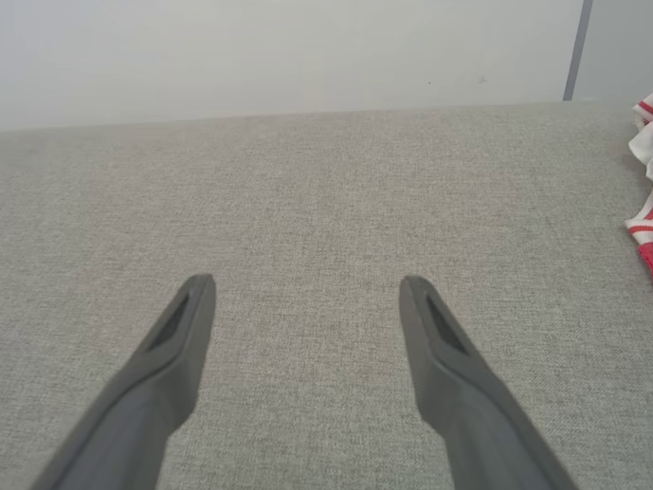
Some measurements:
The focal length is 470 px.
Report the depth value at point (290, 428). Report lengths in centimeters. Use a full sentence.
The camera is separated from point (290, 428) by 18.3 cm.
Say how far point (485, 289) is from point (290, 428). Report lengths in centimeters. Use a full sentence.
The distance separating point (485, 289) and point (290, 428) is roughly 10.9 cm.
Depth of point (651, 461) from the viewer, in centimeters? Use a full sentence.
The camera is separated from point (651, 461) by 16.7 cm.
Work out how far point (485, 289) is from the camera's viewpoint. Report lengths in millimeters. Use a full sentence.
From the viewpoint of this photo, point (485, 289) is 226 mm away.
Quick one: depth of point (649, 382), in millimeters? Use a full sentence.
Point (649, 382) has a depth from the camera of 188 mm.
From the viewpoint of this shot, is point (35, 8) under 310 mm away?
no
